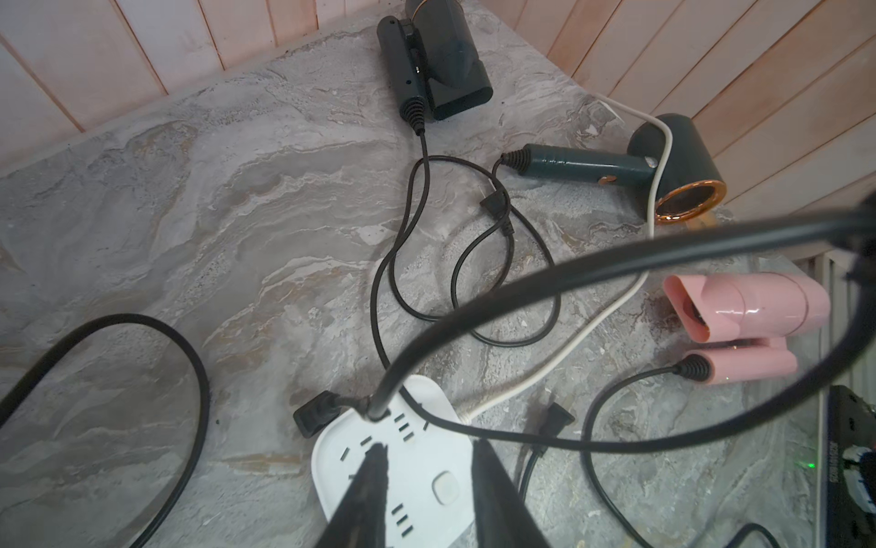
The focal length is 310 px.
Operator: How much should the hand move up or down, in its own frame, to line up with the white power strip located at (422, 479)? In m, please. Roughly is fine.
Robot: Go 0.10 meters down.
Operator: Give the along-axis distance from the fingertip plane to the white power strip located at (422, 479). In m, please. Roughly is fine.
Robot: About 0.06 meters along the axis.
